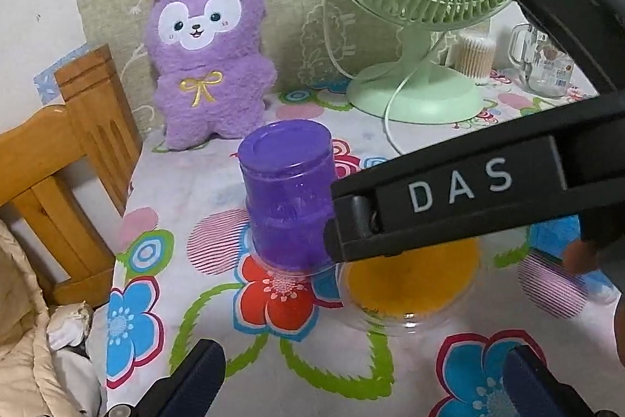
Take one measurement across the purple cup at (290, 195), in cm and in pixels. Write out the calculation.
Physical size ≈ 9.4 cm
Edge pixels: (281, 121), (300, 273)
Size in pixels = √((300 − 281)² + (273 − 121)²) = 153 px
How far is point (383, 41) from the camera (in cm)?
41.9
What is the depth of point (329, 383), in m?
0.165
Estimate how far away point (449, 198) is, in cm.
6.5
